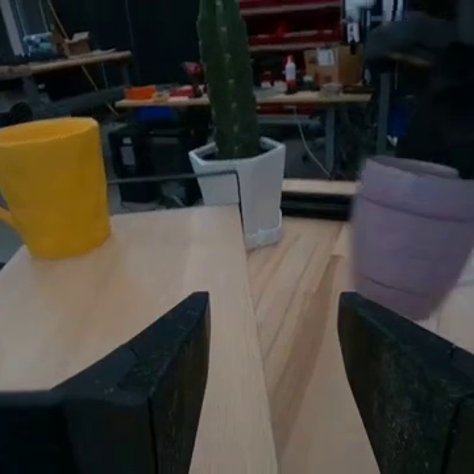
### With columns numbered from the left edge, is the column shift that would bring the orange-yellow mug at (42, 156) to the centre positive or negative?
A) positive B) negative
A)

### Should someone behind the camera, looking the same way, grab the orange-yellow mug at (42, 156) with their left or right hand to avoid reaching across their body?
A) left B) right
A)

### To put the lilac ribbed mug at (421, 212) at the image centre by sliding the object itself, should it move left or right?
A) left B) right
A)

